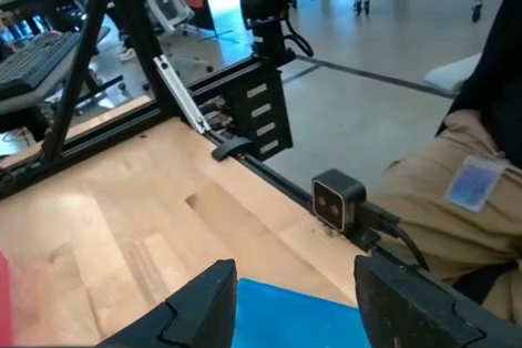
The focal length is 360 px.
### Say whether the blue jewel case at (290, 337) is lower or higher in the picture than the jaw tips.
lower

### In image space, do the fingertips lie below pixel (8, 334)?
no

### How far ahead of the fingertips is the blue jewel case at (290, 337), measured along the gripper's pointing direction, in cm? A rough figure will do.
approx. 12 centimetres

